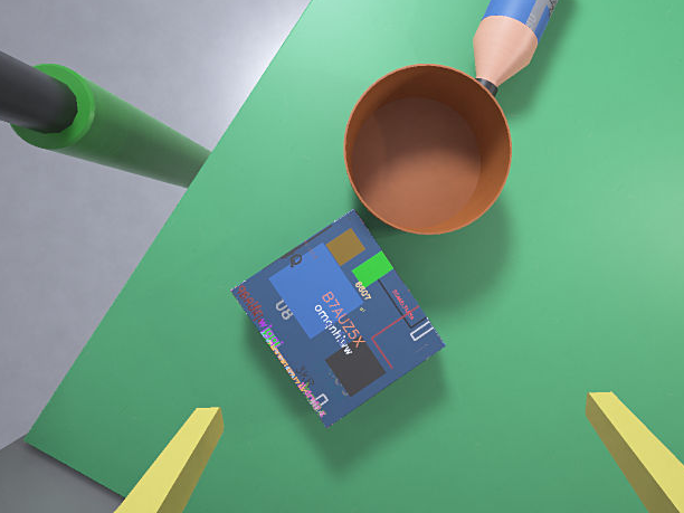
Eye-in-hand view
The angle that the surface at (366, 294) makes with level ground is 0 degrees.
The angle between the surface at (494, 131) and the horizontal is 87 degrees.
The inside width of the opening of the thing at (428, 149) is 16.2 cm.
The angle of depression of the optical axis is 87 degrees.
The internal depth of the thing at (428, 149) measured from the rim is 8.2 cm.
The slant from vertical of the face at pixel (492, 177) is 4 degrees.
